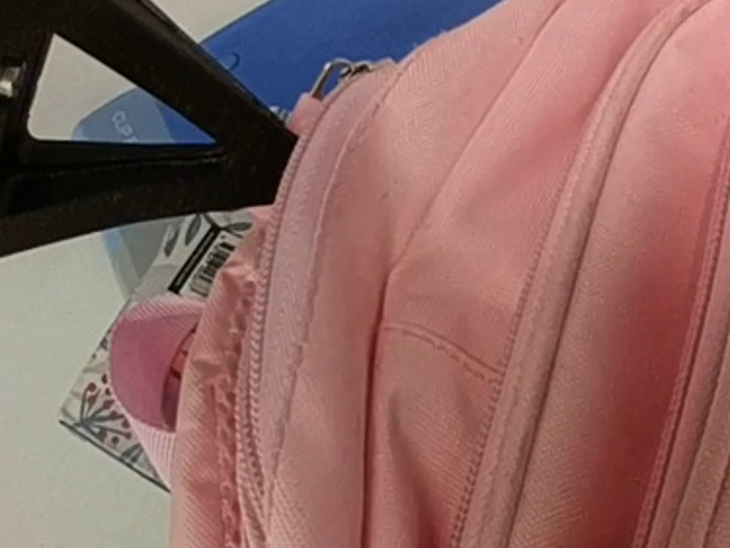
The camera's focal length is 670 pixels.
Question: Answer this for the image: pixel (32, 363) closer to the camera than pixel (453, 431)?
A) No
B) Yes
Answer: A

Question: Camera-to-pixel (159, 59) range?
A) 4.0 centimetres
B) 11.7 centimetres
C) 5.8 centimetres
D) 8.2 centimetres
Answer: B

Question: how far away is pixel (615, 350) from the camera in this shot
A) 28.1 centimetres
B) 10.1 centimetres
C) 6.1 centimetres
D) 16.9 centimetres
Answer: B

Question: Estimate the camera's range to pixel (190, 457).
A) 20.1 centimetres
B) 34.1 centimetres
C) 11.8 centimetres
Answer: C

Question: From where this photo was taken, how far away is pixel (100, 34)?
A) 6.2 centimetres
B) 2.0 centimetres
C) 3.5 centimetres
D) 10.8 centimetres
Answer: D

